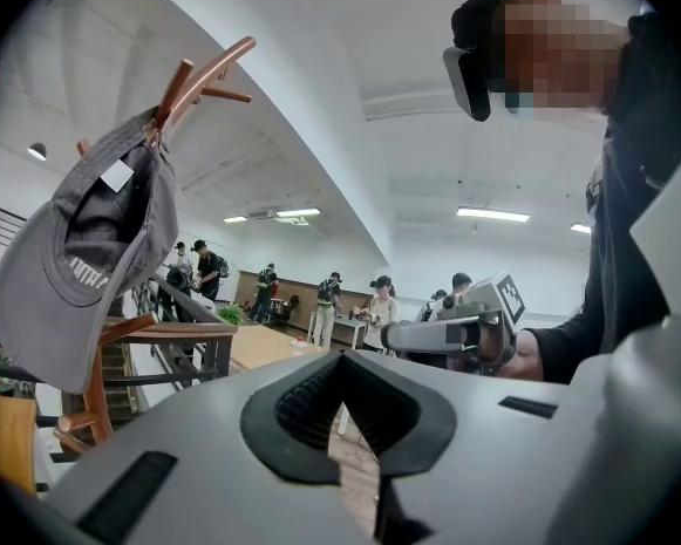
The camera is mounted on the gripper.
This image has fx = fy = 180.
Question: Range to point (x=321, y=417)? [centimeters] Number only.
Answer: 8.6

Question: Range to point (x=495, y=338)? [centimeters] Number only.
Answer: 15.3

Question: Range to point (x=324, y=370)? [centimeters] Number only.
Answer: 9.0

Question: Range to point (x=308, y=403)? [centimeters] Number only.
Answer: 7.7

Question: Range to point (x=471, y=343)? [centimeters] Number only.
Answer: 16.8

